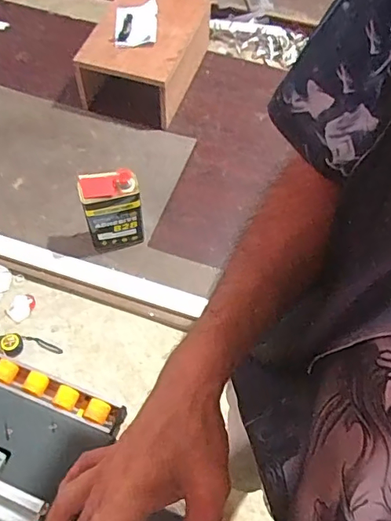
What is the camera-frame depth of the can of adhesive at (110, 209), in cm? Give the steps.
Edges: (105, 172), (118, 249)
Real size parallel to the image plane ≈ 23.9 cm
Apparent size = √((118 - 105)² + (249 - 172)²) = 78 px
Focal length ≈ 490 px
Distance from the camera = focal length · real size / apparent size = 490 · 23.9 / 78 = 150.1 cm
